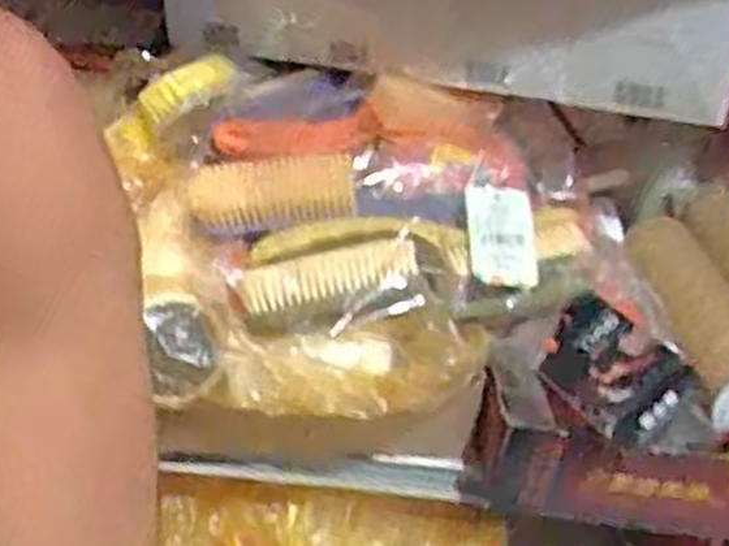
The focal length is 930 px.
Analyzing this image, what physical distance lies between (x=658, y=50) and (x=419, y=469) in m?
0.310

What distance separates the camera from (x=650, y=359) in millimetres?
524

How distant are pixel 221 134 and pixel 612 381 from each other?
0.287 m

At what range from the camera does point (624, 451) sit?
1.790 ft

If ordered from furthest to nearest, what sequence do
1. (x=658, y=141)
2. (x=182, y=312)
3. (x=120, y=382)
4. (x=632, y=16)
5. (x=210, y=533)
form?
1. (x=658, y=141)
2. (x=210, y=533)
3. (x=632, y=16)
4. (x=182, y=312)
5. (x=120, y=382)

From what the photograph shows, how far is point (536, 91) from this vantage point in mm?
623

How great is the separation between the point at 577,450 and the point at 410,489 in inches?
4.81

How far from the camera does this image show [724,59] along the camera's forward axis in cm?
57.1

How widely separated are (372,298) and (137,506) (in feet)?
0.591

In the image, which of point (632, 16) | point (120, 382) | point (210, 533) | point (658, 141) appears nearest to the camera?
point (120, 382)

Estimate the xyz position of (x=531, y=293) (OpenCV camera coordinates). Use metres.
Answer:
(0.101, 0.012, 0.563)

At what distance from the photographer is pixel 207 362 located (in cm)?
51.7

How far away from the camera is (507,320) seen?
1.831ft

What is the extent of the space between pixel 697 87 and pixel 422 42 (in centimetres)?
18.0

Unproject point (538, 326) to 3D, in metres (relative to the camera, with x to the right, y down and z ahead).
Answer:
(0.106, 0.033, 0.571)

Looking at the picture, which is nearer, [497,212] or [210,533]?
[497,212]

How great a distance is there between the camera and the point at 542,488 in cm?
58.8

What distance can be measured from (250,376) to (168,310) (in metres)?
0.060

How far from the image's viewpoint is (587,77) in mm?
607

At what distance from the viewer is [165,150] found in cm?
61.0

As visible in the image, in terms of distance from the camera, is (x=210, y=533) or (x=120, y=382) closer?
(x=120, y=382)

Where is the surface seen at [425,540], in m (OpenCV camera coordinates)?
(0.044, 0.193, 0.670)

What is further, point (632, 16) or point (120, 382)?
point (632, 16)
